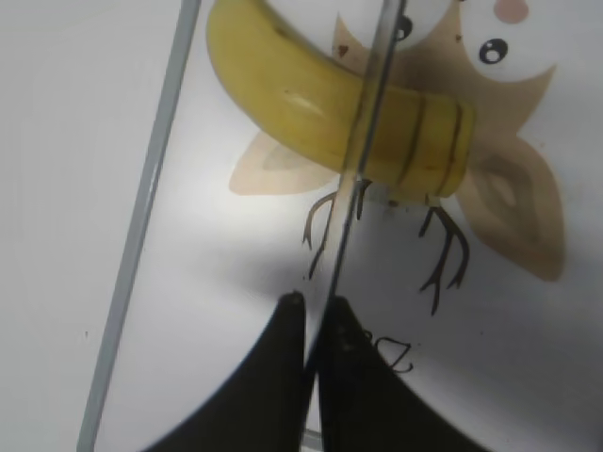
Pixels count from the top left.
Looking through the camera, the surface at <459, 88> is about 19 centimeters away.
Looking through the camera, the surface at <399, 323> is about 19 centimeters away.
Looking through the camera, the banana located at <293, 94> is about 16 centimeters away.
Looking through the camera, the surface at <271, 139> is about 19 centimeters away.
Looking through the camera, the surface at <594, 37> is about 18 centimeters away.
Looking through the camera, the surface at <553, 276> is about 19 centimeters away.
